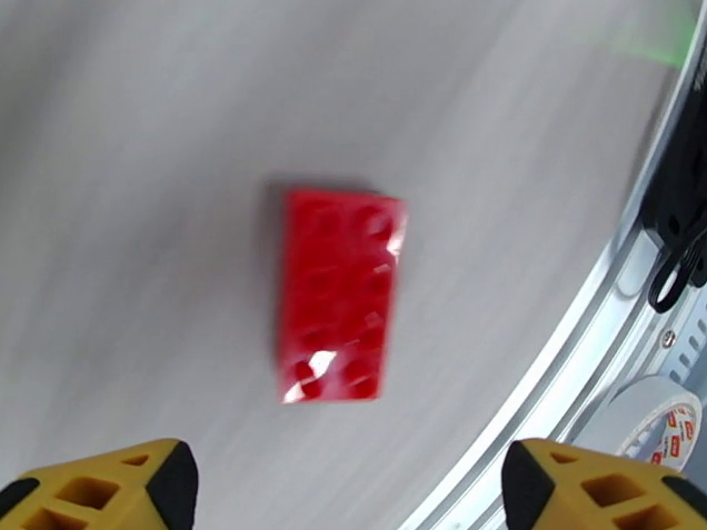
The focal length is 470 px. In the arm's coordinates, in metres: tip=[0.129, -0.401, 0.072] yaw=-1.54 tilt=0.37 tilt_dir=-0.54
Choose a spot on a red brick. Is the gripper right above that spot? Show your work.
Red brick: at (338, 298)
Spot straight below the gripper: (314, 394)
Gap right in the image ≈ 0.007 m
Gap up in the image ≈ 0.029 m
Image right, in the arm's axes = (cos(yaw), sin(yaw)) = (cos(-1.54), sin(-1.54)) = (0.031, -1.000)
Image up, in the arm's axes = (-sin(yaw), cos(yaw)) = (1.000, 0.031)
Move = gap right · image right + gap up · image up = 0.007 · (0.031, -1.000) + 0.029 · (1.000, 0.031) = (0.029, -0.006) m
Goal = tip + move = (0.129, -0.401) + (0.029, -0.006) = (0.158, -0.407) m
Length of the move = √(0.029² + (-0.006)²) = 0.030 m
Lined up (within 0.02 m)? 0.030 ≥ 0.02, so no
